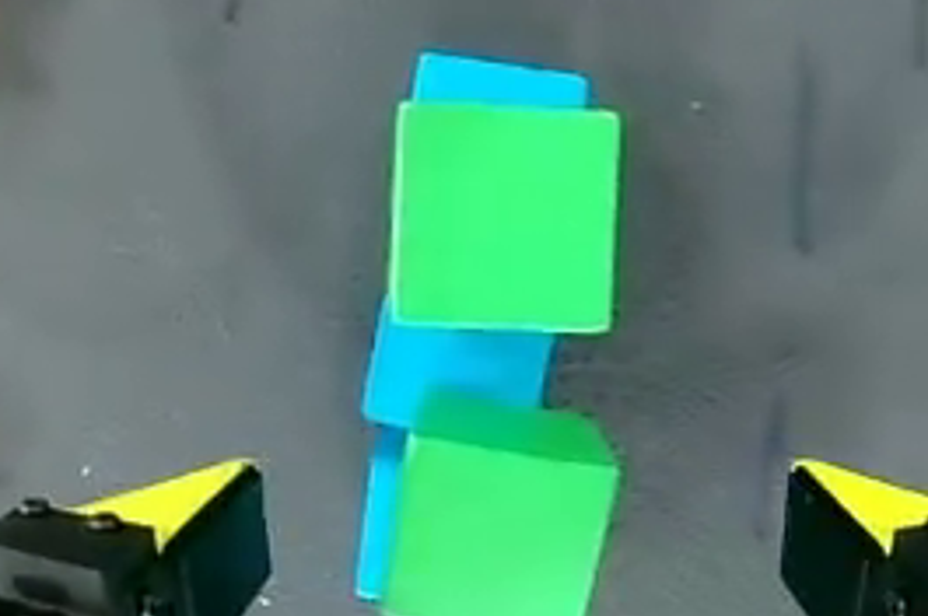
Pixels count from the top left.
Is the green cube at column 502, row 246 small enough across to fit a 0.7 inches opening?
No
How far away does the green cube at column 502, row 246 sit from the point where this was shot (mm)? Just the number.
97
